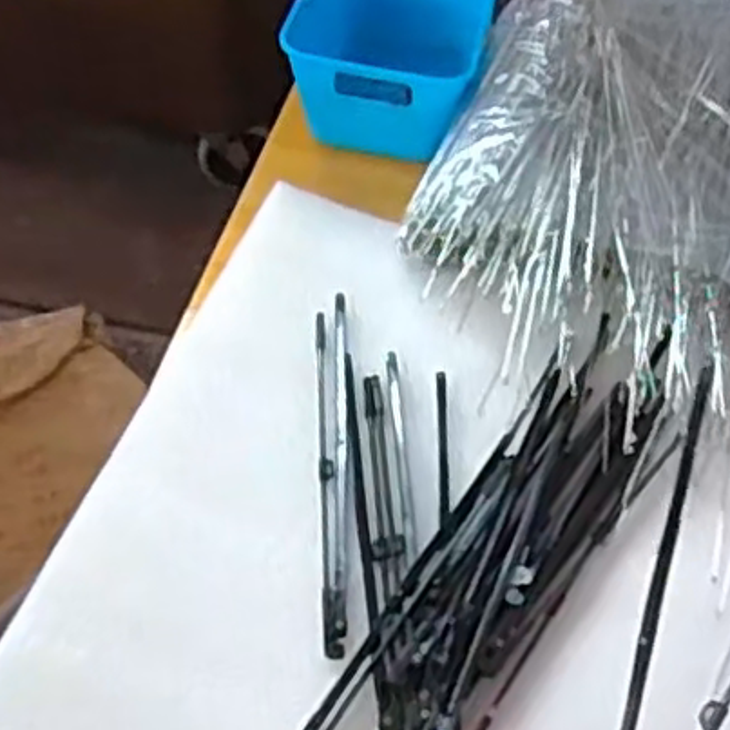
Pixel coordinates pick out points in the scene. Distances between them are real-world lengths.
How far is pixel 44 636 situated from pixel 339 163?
0.319 meters

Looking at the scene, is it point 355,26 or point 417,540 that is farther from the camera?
point 355,26

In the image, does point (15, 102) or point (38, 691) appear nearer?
point (38, 691)

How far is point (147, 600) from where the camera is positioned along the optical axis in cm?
41.6

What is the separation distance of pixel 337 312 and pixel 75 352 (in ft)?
2.186

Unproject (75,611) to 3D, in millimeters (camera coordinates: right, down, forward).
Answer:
(-110, 94, 408)

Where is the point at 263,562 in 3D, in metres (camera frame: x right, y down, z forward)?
(-0.041, 0.080, 0.432)

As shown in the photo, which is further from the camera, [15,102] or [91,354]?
[15,102]

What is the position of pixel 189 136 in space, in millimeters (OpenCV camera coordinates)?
(-202, -263, 1262)

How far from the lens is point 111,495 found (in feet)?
1.447

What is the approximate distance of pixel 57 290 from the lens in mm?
1229

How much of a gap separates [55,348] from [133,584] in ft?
2.448

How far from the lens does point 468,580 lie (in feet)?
1.375

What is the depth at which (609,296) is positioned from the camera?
49.2 cm

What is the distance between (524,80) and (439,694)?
320 mm

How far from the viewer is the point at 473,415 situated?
19.04 inches

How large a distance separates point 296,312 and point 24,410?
2.215 ft

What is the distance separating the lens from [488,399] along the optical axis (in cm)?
48.7

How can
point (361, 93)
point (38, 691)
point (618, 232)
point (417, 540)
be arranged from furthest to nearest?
point (361, 93), point (618, 232), point (417, 540), point (38, 691)

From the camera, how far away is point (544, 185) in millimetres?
520

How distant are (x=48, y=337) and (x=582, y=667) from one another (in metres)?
0.836

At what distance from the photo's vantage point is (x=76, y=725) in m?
0.383

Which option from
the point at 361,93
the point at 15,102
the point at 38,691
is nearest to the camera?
the point at 38,691
